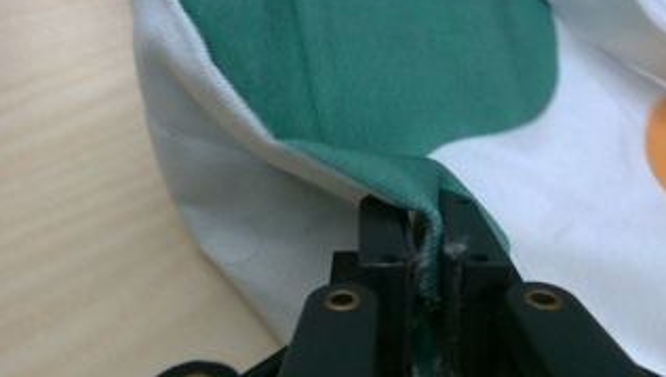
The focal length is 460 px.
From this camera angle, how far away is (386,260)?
78mm

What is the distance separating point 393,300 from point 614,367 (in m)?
0.034

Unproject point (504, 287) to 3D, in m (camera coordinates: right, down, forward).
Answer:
(0.029, 0.016, 0.073)

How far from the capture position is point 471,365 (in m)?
0.076

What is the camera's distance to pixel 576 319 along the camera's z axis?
6.2 cm

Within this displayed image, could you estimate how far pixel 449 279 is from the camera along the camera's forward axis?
78 mm

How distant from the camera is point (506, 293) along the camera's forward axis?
68 millimetres

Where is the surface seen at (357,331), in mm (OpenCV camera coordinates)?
(3, 20, 63)

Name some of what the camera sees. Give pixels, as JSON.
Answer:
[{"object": "bag", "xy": [374, 45]}]

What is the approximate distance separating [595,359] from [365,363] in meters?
0.029

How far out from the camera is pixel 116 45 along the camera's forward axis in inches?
8.24

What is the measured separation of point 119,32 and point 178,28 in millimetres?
138

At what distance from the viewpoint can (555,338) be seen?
59 millimetres

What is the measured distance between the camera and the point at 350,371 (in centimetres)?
5.7
